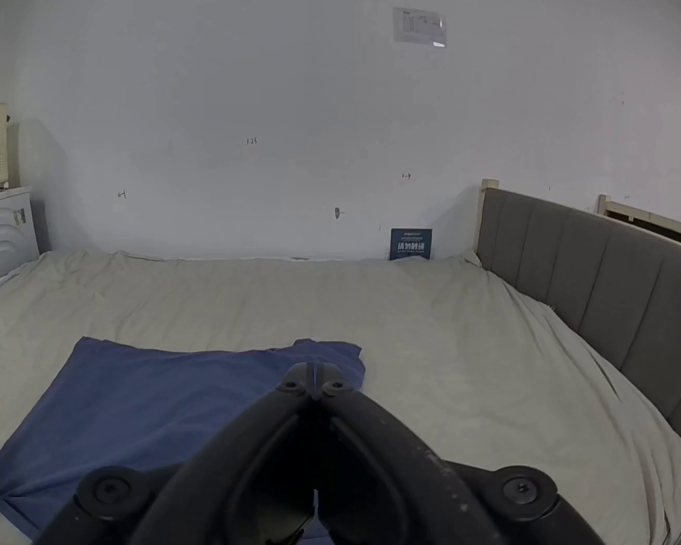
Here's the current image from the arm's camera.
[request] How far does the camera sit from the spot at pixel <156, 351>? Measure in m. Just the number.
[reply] 0.53
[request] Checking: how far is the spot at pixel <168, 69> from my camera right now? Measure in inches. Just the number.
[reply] 34
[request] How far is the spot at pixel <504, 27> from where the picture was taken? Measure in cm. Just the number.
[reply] 86
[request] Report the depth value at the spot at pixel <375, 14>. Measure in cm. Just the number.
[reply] 85
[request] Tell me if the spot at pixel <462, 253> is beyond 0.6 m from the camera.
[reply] Yes.
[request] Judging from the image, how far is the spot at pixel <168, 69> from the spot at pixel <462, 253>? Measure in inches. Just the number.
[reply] 58
